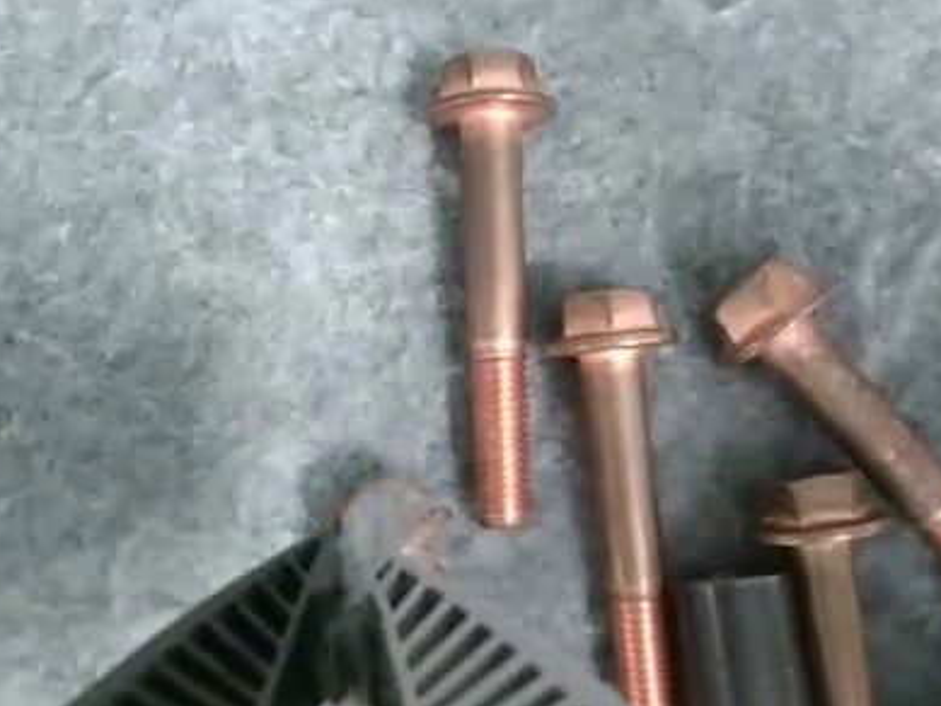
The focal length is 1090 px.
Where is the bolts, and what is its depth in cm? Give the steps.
Position in the image: (492, 255)
Opposite edges: (471, 457), (492, 51)
Apparent size = √((492 - 471)² + (457 - 51)²) = 407 px
Real size ≈ 6.4 cm
Distance = focal length × real size / apparent size = 1090 × 6.4 / 407 = 17.1 cm
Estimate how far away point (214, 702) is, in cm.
10.2
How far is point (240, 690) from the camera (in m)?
0.10
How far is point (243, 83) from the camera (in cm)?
18.3
